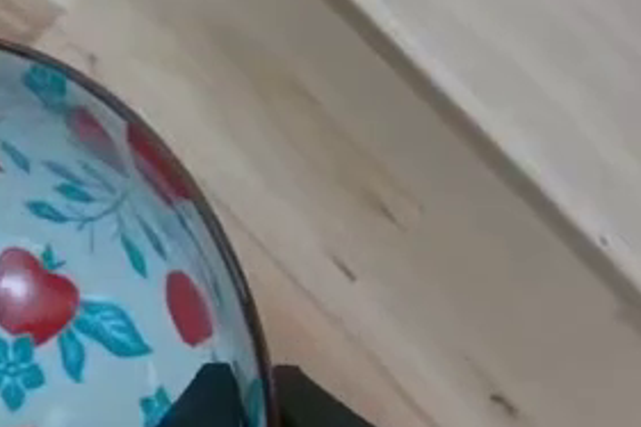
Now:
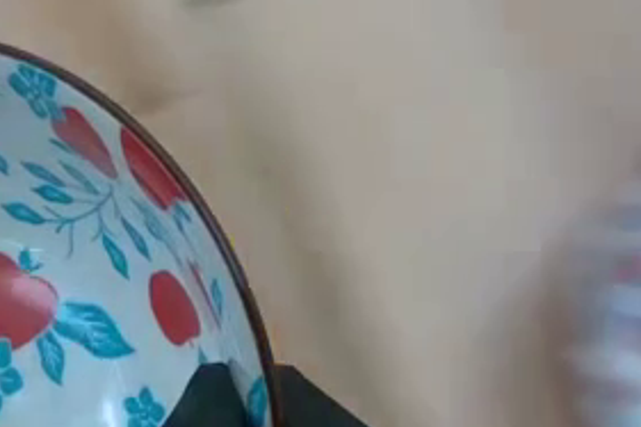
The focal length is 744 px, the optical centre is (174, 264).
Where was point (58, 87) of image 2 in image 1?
moved
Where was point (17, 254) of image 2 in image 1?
moved
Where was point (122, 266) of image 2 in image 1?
moved
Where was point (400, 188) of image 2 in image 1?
[413, 30]
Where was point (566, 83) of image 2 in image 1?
out of view
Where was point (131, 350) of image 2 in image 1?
moved
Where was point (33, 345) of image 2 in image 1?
moved
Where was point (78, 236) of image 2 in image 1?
moved
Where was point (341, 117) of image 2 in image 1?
out of view
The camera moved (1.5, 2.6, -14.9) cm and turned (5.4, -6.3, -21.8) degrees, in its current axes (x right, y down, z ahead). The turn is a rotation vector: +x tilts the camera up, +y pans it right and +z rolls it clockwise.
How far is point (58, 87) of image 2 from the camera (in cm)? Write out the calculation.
Same point in image 1: it moved, so can't triangulate
Depth ≈ 10.4 cm
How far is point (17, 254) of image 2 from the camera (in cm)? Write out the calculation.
Same point in image 1: it moved, so can't triangulate
Depth ≈ 14.6 cm
